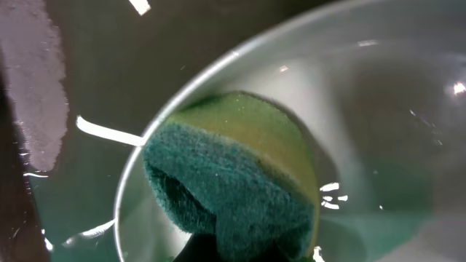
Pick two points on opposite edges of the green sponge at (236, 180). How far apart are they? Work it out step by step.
Physical size: about 5.3 cm
Opposite edges: (156, 196), (311, 166)
Size in pixels = sqrt((311 - 156)^2 + (196 - 166)^2) = 158 px
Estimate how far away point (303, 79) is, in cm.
7.2
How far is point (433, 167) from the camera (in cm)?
7.9
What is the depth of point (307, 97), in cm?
7.4
